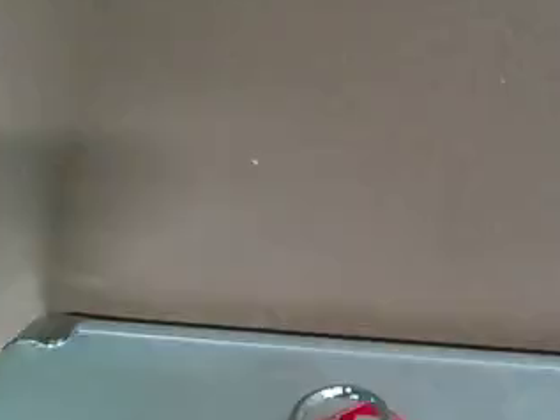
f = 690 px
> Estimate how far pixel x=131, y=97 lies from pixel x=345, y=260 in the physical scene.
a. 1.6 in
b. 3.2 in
b.
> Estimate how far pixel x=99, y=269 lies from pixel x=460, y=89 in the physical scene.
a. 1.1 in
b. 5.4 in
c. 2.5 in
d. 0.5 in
b.
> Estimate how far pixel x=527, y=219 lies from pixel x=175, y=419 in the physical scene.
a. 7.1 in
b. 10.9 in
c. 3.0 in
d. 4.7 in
d.
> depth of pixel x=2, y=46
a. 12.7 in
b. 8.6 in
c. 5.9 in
b.
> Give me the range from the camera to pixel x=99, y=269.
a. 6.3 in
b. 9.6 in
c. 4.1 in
b.
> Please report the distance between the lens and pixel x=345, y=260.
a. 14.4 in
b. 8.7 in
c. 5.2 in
b.
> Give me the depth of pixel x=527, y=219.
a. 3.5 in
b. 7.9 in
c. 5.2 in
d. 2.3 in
b.
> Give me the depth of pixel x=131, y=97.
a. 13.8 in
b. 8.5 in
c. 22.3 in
b.
